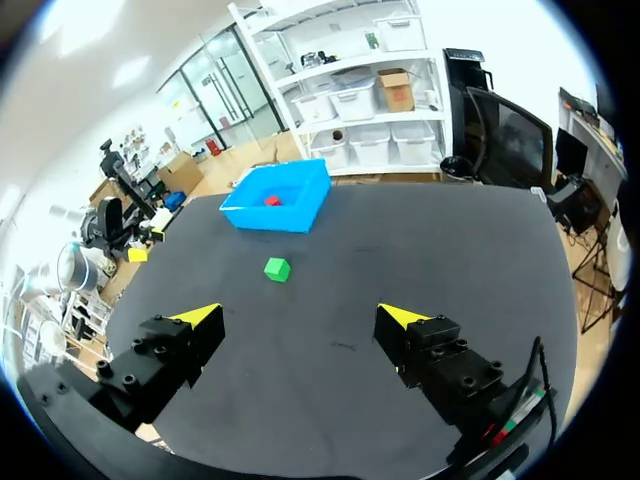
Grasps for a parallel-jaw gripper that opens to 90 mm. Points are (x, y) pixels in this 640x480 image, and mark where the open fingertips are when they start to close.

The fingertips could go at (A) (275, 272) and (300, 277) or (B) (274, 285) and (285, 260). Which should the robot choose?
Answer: B

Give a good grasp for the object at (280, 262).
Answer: [[271, 287], [285, 258]]

